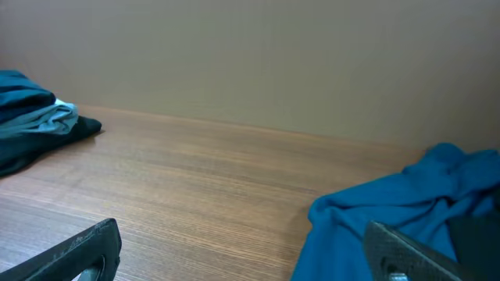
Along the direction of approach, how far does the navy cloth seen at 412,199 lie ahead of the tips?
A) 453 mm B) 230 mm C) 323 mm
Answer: B)
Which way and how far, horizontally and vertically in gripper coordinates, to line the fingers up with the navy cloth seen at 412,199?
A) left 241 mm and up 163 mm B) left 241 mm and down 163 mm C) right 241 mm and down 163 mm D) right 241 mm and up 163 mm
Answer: C)
